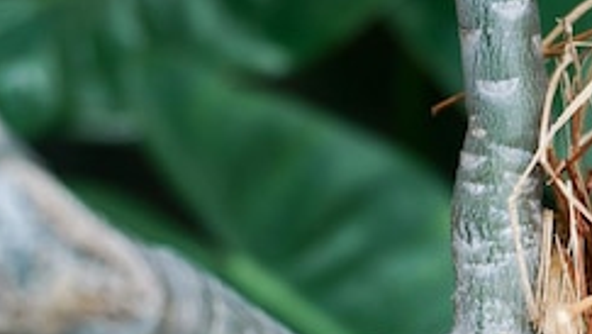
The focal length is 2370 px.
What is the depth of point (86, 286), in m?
0.200
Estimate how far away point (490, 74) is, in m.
0.258
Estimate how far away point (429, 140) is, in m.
0.530
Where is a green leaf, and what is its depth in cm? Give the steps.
Position in the image: (305, 203)
Edges: (140, 79), (449, 315)
Size in the image = sqrt((449 - 140)^2 + (315 - 79)^2) = 389 px
Physical size ≈ 6.7 cm
Distance = focal length * physical size / size in the image = 2370 * 6.7 / 389 = 40.8 cm
